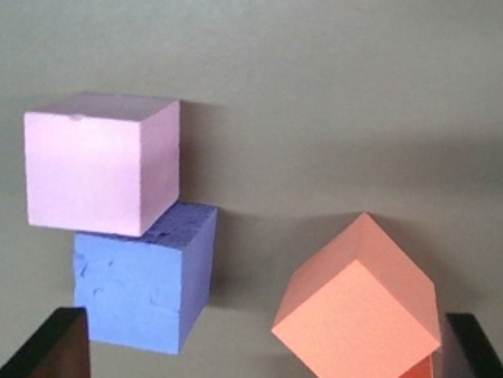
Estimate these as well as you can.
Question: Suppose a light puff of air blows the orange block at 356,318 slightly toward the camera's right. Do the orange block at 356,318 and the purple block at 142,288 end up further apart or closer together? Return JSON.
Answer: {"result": "further apart"}

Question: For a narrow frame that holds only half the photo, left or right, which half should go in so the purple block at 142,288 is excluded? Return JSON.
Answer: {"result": "right"}

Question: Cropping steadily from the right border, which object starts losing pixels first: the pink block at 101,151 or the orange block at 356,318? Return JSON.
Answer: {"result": "the orange block"}

